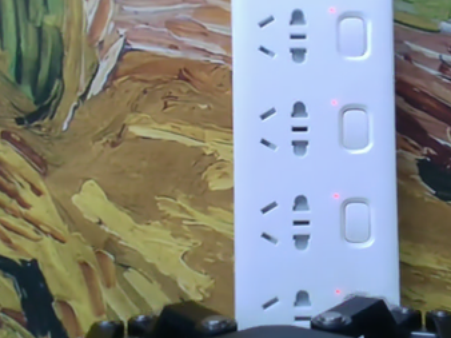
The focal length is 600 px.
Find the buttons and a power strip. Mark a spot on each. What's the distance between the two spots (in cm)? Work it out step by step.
Buttons: pixel (354, 132), depth ≈ 27.1 cm
Power strip: pixel (312, 144), depth ≈ 27.0 cm
Gap across the image ≈ 1.9 cm
Depth gap = 27.1 - 27.0 = 0.1 cm
Straight-line distance = √(gap across the image² + depth gap²) = √(1.9² + 0.1²) = 1.9 cm
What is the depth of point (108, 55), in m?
0.298
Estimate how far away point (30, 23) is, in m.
0.298
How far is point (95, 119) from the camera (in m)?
0.297
